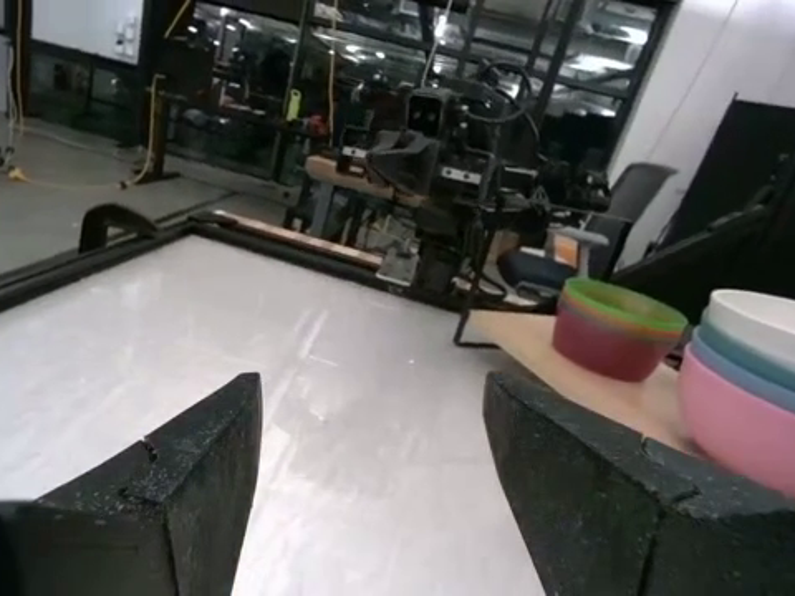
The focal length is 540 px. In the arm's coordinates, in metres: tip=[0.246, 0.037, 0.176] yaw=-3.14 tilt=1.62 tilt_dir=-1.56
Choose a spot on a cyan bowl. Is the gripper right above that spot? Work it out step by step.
Cyan bowl: pixel (762, 373)
Where the gripper would land: below the picture
Error right in the picture ≈ 0.305 m
Error up in the picture ≈ 0.237 m
Picture right, in the arm's axes = (cos(yaw), sin(yaw)) = (cos(-3.14), sin(-3.14)) = (-1.000, -0.002)
Picture up, in the arm's axes = (-sin(yaw), cos(yaw)) = (0.002, -1.000)
Move = error right × picture right + error up × picture up = 0.305 × (-1.000, -0.002) + 0.237 × (0.002, -1.000) = (-0.305, -0.238) m
New position = tip + move = (0.246, 0.037) + (-0.305, -0.238) = (-0.059, -0.201) m
Length of the move = √((-0.305)² + (-0.238)²) = 0.387 m
Lined up (within 0.02 m)? 0.387 ≥ 0.02, so no
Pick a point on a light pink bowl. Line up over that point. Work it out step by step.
Light pink bowl: pixel (761, 446)
Where the gripper would land: below the picture
Error right in the picture ≈ 0.318 m
Error up in the picture ≈ 0.224 m
Picture right, in the arm's axes = (cos(yaw), sin(yaw)) = (cos(-3.14), sin(-3.14)) = (-1.000, -0.002)
Picture up, in the arm's axes = (-sin(yaw), cos(yaw)) = (0.002, -1.000)
Move = error right × picture right + error up × picture up = 0.318 × (-1.000, -0.002) + 0.224 × (0.002, -1.000) = (-0.318, -0.225) m
New position = tip + move = (0.246, 0.037) + (-0.318, -0.225) = (-0.072, -0.188) m
Length of the move = √((-0.318)² + (-0.225)²) = 0.390 m
Lined up before moving (within 0.02 m)? 0.390 ≥ 0.02, so no
